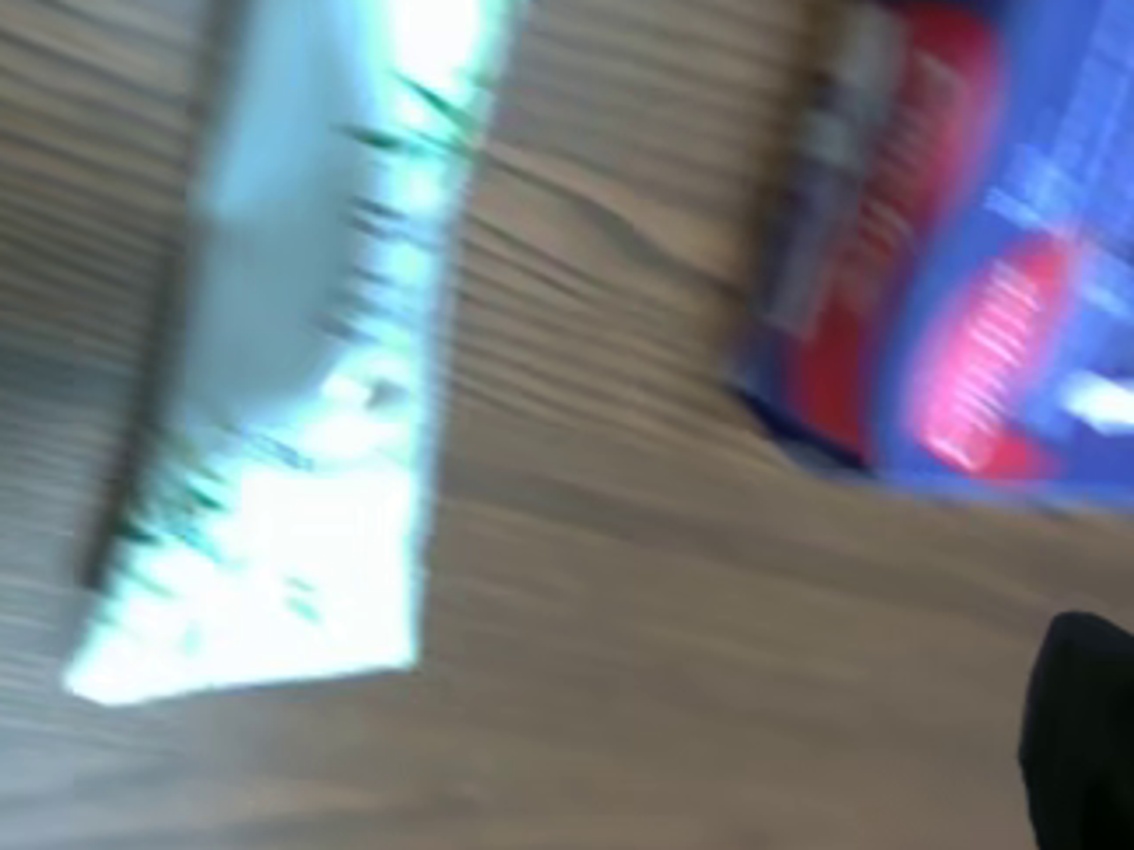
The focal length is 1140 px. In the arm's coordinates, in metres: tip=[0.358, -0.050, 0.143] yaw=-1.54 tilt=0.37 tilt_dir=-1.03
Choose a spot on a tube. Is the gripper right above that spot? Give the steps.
Tube: pixel (264, 564)
Going straight down, the gripper lands at: (175, 245)
Gap right in the picture ≈ 0.010 m
Gap up in the picture ≈ -0.057 m
Picture right, in the arm's axes = (cos(yaw), sin(yaw)) = (cos(-1.54), sin(-1.54)) = (0.031, -1.000)
Picture up, in the arm's axes = (-sin(yaw), cos(yaw)) = (1.000, 0.031)
Move = gap right * picture right + gap up * picture up = 0.010 * (0.031, -1.000) + (-0.057) * (1.000, 0.031) = (-0.057, -0.012) m
Goal = tip + move = (0.358, -0.050) + (-0.057, -0.012) = (0.301, -0.062) m
Distance to move = sqrt((-0.057)^2 + (-0.012)^2) = 0.058 m
Lined up (within 0.02 m)? 0.058 >= 0.02, so no
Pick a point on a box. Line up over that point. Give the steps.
Box: pixel (1114, 127)
Going straight down, the gripper lands at: (175, 245)
Gap right in the picture ≈ 0.178 m
Gap up in the picture ≈ 0.027 m
Picture right, in the arm's axes = (cos(yaw), sin(yaw)) = (cos(-1.54), sin(-1.54)) = (0.031, -1.000)
Picture up, in the arm's axes = (-sin(yaw), cos(yaw)) = (1.000, 0.031)
Move = gap right * picture right + gap up * picture up = 0.178 * (0.031, -1.000) + 0.027 * (1.000, 0.031) = (0.033, -0.177) m
Goal = tip + move = (0.358, -0.050) + (0.033, -0.177) = (0.391, -0.227) m
Distance to move = sqrt(0.033^2 + (-0.177)^2) = 0.180 m
Lined up before moving (within 0.02 m)? 0.180 >= 0.02, so no
